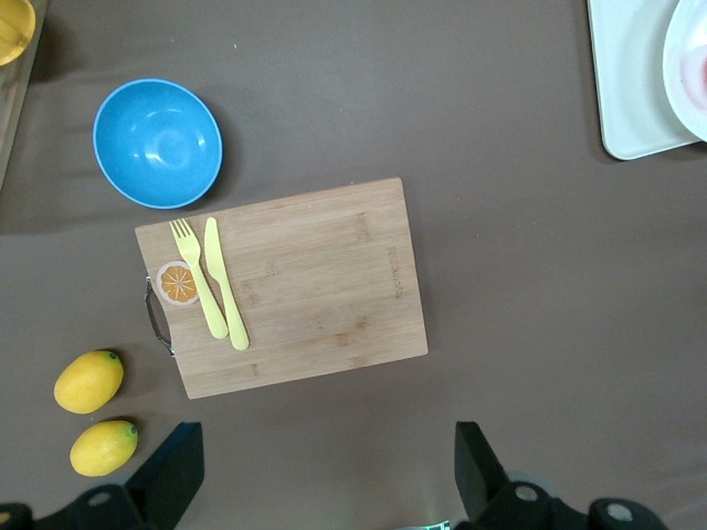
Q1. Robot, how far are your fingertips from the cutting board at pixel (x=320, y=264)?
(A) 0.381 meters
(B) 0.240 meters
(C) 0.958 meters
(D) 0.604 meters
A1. A

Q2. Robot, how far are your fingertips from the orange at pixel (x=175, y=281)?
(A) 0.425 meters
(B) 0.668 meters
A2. A

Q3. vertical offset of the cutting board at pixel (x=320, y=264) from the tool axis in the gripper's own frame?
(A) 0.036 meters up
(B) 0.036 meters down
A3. A

